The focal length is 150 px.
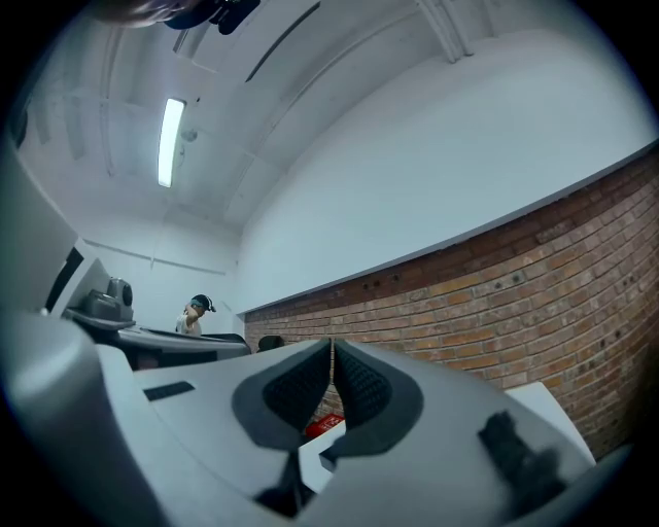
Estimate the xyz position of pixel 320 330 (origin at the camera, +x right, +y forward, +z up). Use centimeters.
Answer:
(-8.0, 111.1, -50.7)

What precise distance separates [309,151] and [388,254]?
163.9cm

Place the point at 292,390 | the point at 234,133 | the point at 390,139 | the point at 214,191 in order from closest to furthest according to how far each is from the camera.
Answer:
the point at 292,390 → the point at 390,139 → the point at 234,133 → the point at 214,191

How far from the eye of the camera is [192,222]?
238.4cm

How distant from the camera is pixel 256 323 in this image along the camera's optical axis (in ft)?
6.488

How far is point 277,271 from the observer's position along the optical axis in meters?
1.462

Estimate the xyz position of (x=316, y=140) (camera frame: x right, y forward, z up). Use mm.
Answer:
(-174, 1541, 1442)

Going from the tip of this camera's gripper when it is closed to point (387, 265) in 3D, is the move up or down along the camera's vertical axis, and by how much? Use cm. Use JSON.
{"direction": "up", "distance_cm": 4.5}

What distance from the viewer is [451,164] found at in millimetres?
543

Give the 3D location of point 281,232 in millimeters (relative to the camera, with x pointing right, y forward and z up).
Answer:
(-524, 1575, 330)

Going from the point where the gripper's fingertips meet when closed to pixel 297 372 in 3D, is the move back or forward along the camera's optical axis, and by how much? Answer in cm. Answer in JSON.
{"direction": "back", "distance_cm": 4.2}

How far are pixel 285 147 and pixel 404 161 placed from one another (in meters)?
1.565

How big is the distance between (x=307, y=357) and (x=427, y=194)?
31.43 inches

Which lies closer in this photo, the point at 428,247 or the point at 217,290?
the point at 428,247

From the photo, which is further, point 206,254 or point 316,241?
point 206,254

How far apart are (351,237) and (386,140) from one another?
27.75 inches

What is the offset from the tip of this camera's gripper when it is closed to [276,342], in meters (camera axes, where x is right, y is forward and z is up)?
(-0.534, 1.283, -0.724)

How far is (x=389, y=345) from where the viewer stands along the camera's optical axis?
73.8 centimetres

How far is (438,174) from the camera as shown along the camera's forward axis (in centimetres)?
58.7

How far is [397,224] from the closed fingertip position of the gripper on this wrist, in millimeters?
718

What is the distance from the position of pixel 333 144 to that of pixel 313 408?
170.9 centimetres

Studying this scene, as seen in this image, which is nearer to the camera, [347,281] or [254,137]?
[347,281]

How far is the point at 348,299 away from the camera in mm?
993

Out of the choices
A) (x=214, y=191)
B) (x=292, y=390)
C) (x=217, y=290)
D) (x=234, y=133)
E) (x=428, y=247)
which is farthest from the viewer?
(x=217, y=290)

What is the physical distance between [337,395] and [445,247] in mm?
1116

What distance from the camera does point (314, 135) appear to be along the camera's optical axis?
4.964ft

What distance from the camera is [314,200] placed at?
1.253 m
